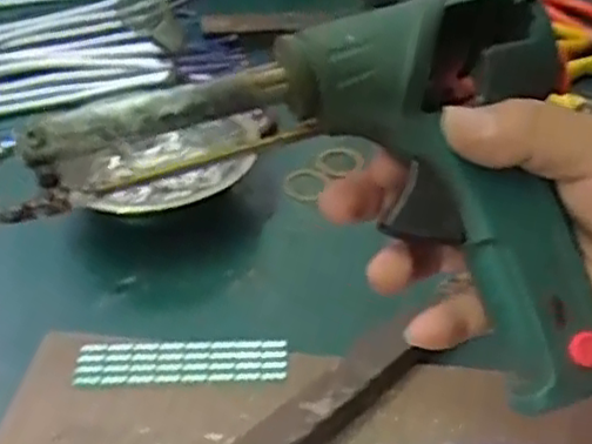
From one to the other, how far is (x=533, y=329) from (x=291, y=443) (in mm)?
130

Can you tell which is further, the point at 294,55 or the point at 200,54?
the point at 200,54

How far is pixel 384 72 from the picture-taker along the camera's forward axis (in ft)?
0.797

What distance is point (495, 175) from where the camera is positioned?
247 mm

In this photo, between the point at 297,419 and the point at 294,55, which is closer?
the point at 294,55

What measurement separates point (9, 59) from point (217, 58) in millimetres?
151

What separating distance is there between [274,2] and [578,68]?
12.59 inches

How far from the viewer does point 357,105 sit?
24.8cm

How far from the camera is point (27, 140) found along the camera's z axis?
0.230 m

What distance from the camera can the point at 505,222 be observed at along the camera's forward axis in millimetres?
249

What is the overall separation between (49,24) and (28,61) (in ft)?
0.160

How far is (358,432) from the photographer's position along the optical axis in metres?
0.352

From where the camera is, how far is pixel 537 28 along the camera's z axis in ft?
0.826

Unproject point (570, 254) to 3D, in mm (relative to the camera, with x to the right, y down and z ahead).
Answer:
(93, 11, 254)

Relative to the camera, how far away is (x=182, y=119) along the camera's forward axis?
243 mm

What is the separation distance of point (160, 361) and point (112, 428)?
4.1 cm

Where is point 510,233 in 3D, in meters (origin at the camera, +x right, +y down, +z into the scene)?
(0.070, 0.004, 0.249)

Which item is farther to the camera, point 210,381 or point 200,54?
point 200,54

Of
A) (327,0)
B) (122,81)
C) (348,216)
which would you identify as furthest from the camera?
(327,0)

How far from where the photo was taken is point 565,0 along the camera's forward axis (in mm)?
625

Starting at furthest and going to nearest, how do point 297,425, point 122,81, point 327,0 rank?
point 327,0 → point 122,81 → point 297,425

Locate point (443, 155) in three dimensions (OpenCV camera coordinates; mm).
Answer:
(47, -21, 246)
